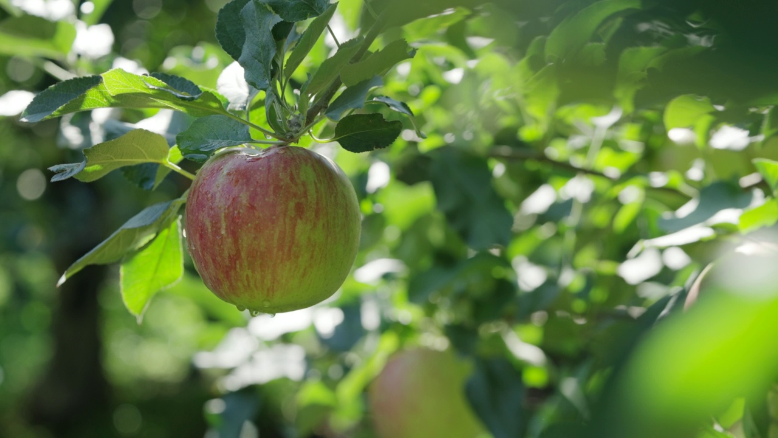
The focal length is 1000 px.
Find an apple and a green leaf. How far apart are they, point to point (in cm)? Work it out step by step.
Apple: pixel (272, 227), depth ≈ 43.3 cm
Green leaf: pixel (117, 97), depth ≈ 42.1 cm
Offset across the image ≈ 8.4 cm
Depth offset = 43.3 - 42.1 = 1.2 cm
Straight-line distance = sqrt(offset across the image^2 + depth offset^2) = sqrt(8.4^2 + 1.2^2) = 8.5 cm
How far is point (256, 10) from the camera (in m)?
0.433
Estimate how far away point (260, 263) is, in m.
0.437
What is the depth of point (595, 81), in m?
0.306
